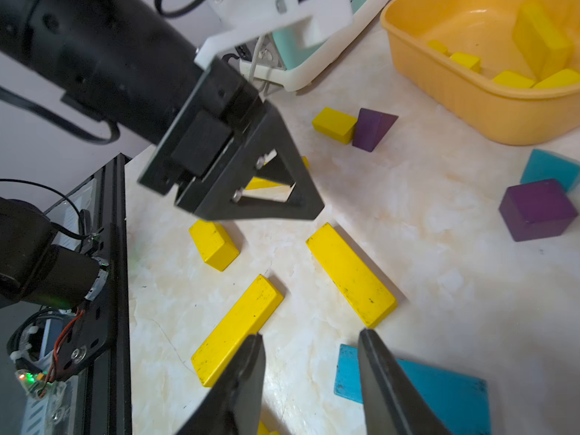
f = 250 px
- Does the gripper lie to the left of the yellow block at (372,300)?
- Yes.
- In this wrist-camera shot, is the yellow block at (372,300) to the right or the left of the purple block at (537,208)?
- Left.
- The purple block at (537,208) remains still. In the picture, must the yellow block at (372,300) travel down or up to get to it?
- Up.
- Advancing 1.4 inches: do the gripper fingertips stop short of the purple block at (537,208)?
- Yes.
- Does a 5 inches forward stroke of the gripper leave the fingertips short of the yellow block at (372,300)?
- No.
